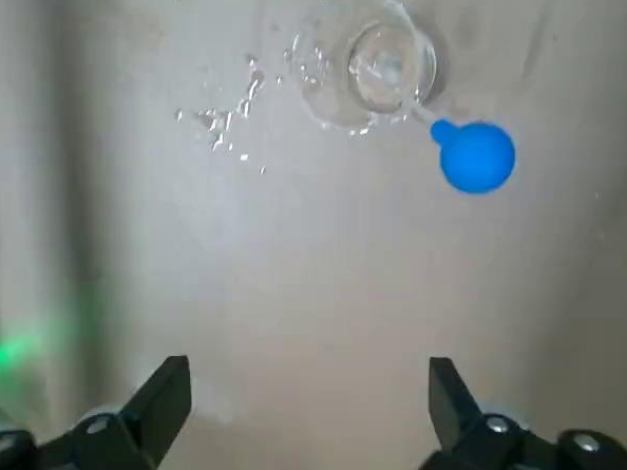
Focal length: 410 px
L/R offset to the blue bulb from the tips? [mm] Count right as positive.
73
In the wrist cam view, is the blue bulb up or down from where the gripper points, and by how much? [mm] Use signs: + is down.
-81
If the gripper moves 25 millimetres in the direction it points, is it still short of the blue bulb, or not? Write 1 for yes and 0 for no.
1
